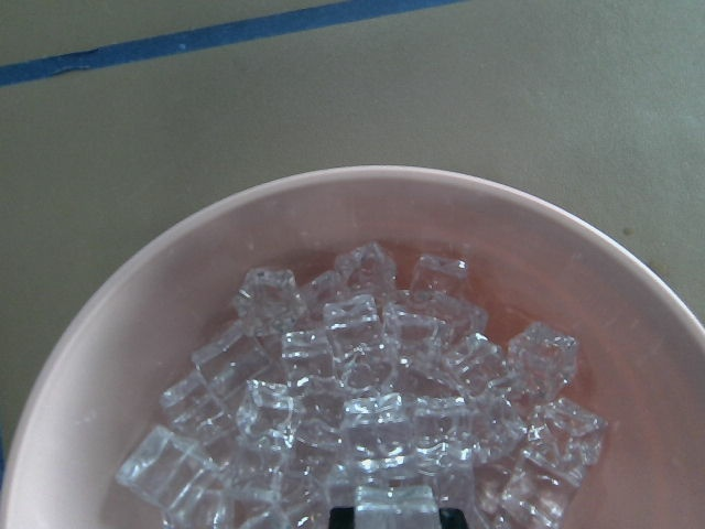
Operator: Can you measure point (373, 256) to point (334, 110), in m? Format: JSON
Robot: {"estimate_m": 0.089}
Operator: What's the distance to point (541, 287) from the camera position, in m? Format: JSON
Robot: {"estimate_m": 0.169}
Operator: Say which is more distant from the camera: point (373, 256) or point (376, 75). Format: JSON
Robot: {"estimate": "point (376, 75)"}
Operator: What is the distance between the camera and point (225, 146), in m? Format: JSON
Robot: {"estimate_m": 0.241}
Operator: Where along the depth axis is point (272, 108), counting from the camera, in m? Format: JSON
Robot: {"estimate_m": 0.240}
